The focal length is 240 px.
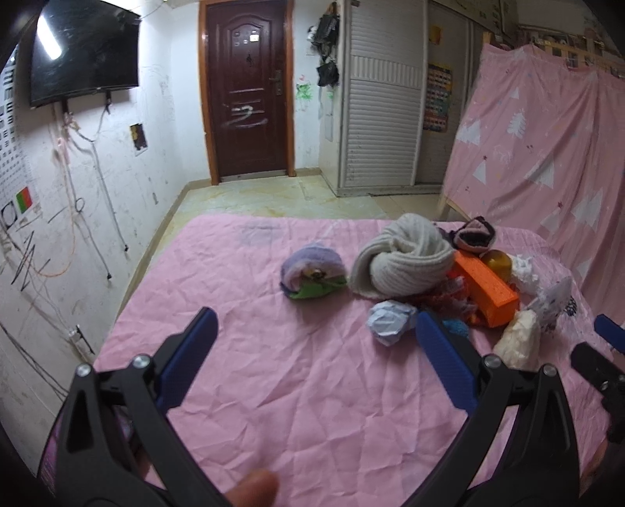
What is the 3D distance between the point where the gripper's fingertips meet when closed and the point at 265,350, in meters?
0.063

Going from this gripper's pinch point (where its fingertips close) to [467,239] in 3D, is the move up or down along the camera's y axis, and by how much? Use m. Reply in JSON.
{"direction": "up", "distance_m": 0.041}

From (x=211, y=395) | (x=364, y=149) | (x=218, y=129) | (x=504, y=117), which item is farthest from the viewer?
(x=218, y=129)

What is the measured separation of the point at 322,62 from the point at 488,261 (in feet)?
6.863

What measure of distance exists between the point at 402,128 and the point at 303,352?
2.092 meters

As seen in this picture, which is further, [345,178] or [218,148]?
[218,148]

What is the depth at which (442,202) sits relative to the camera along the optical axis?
5.395 ft

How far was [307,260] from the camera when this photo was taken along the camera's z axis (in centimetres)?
18.3

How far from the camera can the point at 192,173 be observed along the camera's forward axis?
7.248 ft

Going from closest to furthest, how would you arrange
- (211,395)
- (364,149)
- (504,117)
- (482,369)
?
(482,369)
(211,395)
(504,117)
(364,149)

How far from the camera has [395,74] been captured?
58.51 inches

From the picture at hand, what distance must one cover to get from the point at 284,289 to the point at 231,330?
0.058m

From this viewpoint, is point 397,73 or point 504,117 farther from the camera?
point 397,73

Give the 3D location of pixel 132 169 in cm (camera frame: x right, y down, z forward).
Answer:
(-116.3, -48.4, 113.8)

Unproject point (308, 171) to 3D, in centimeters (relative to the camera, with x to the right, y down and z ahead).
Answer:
(-8.2, -79.8, 249.8)

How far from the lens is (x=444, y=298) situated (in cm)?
15.4

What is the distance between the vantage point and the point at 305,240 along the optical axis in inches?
10.65

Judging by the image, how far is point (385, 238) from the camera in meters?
0.198

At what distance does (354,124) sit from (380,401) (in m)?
1.921

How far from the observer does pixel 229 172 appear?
2.339 metres

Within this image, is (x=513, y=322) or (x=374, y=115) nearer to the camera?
(x=513, y=322)

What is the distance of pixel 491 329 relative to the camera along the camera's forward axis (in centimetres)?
16.7

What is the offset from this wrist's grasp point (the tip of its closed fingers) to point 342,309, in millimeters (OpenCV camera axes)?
(22, 18, 64)

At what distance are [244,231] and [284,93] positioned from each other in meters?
2.257

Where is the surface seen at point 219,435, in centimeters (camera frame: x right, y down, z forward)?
(-5.9, 11.6, 10.5)

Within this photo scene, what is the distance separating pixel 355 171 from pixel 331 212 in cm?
44.8

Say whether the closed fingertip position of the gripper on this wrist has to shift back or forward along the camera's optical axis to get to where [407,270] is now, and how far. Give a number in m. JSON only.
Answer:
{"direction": "forward", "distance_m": 0.027}
